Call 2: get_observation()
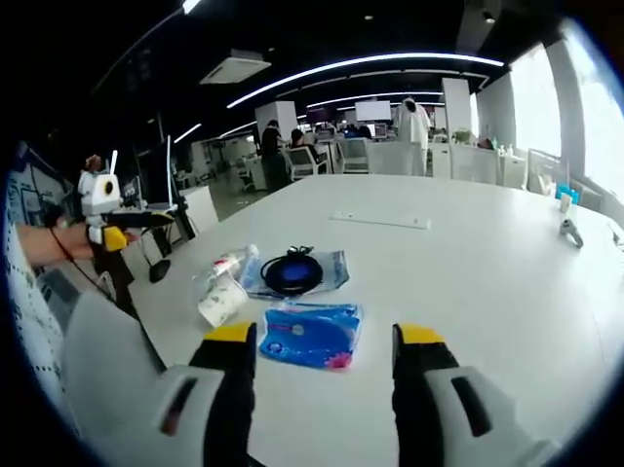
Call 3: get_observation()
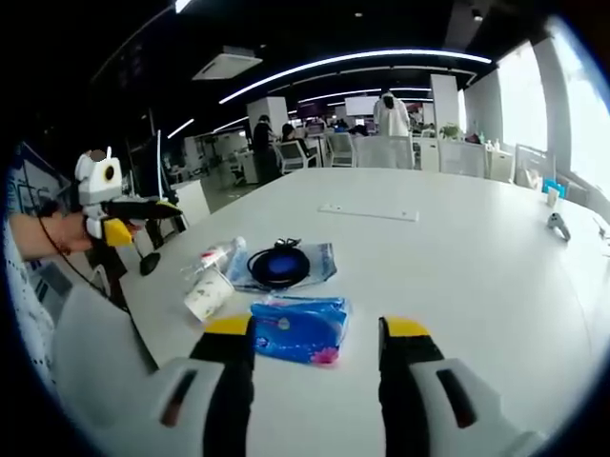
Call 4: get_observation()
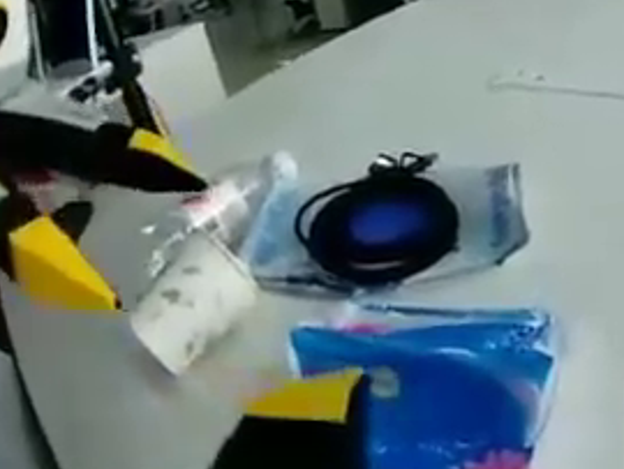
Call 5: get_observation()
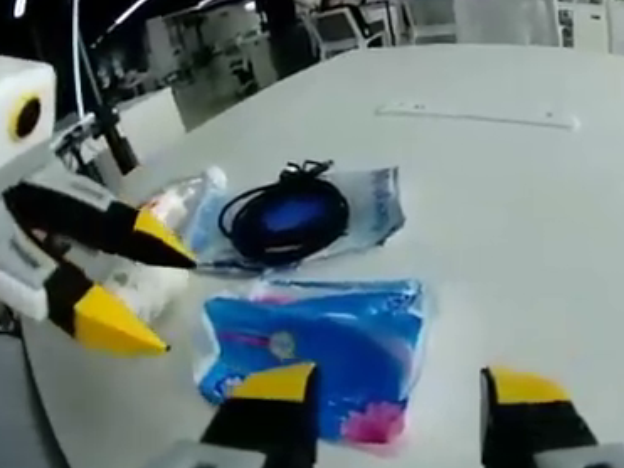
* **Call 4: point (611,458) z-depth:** 0.17 metres
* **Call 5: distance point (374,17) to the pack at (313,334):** 3.87 metres
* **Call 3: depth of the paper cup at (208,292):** 0.28 metres
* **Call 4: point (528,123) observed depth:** 0.42 metres
